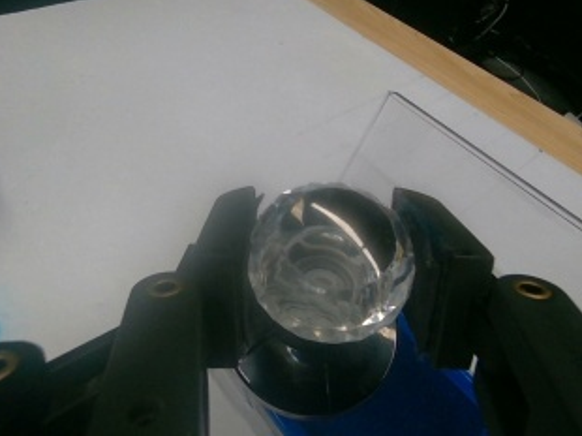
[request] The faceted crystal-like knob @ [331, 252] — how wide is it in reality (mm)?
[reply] 34 millimeters
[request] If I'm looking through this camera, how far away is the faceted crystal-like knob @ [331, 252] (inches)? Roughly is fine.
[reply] I'd say 3 inches.
